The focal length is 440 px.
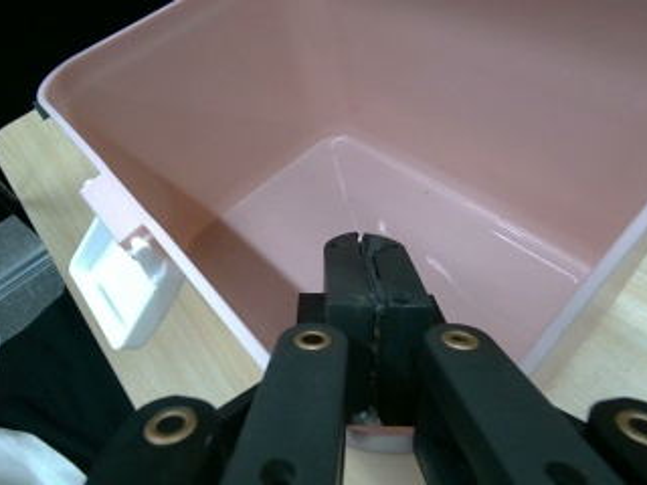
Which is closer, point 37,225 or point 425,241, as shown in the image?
point 425,241

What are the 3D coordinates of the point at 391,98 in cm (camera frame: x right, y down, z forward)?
(3.9, -8.3, 25.2)

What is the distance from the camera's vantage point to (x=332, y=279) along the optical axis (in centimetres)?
8.9

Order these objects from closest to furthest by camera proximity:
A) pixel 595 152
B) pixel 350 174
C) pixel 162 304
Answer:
pixel 162 304 < pixel 595 152 < pixel 350 174

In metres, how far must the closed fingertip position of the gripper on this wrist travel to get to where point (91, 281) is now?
0.085

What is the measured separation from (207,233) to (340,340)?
227 mm

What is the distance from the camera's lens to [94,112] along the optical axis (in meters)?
0.203

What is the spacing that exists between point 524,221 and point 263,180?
0.536 ft

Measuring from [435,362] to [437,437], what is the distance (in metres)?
0.014

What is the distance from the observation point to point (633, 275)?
0.213 m

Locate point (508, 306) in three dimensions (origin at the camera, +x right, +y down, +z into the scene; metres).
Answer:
(0.091, 0.031, 0.216)

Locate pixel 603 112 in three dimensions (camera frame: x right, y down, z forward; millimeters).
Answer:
(103, -48, 160)

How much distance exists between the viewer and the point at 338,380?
6.1 cm

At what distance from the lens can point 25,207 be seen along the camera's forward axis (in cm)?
35.4

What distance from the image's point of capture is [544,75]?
0.557ft

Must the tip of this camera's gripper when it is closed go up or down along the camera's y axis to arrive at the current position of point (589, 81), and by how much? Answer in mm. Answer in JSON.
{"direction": "up", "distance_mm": 65}

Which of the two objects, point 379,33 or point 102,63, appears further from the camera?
point 379,33

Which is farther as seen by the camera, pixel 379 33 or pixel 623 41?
pixel 379 33

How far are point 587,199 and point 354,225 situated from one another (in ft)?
0.404

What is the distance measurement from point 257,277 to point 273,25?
141 mm

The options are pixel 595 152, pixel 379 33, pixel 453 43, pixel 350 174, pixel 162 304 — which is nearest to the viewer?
pixel 162 304

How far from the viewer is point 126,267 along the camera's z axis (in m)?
0.129

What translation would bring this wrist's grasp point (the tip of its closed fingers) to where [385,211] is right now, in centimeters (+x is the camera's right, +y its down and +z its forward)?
(2.9, -2.5, 15.6)

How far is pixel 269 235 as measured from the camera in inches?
10.83

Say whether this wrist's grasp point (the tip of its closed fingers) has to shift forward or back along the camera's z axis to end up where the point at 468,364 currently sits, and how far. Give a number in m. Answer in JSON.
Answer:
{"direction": "back", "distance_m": 0.048}

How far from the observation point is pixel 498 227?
9.53 inches

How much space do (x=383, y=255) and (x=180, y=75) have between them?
0.573 feet
